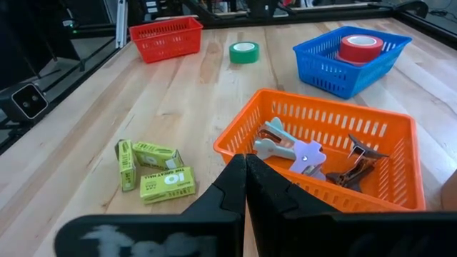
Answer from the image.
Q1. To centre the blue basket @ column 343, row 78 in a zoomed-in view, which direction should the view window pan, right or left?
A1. Right

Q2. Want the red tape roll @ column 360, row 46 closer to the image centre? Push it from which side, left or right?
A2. Right

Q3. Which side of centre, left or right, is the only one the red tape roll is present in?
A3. Right

